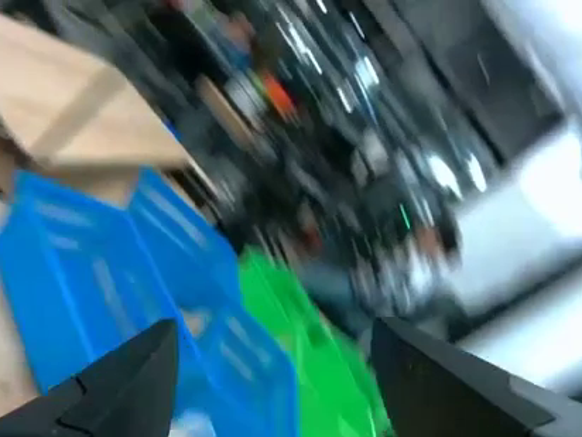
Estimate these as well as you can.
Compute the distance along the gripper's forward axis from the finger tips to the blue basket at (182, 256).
34.4 cm

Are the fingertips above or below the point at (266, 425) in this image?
above

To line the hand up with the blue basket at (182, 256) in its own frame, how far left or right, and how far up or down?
left: 6.3 cm, down: 10.2 cm

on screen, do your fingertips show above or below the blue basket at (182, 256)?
below

